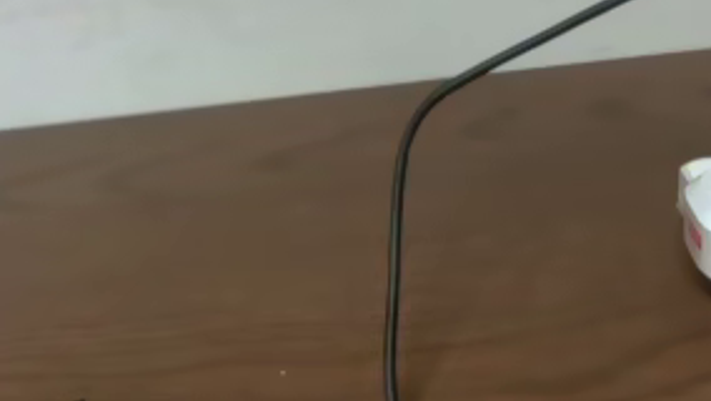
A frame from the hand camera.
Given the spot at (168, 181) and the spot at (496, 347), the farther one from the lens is the spot at (168, 181).
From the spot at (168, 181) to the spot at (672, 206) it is 319 mm.
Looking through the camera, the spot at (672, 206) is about 414 mm away.
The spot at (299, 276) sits 428 mm from the camera.
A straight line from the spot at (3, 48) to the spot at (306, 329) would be 386 mm long.
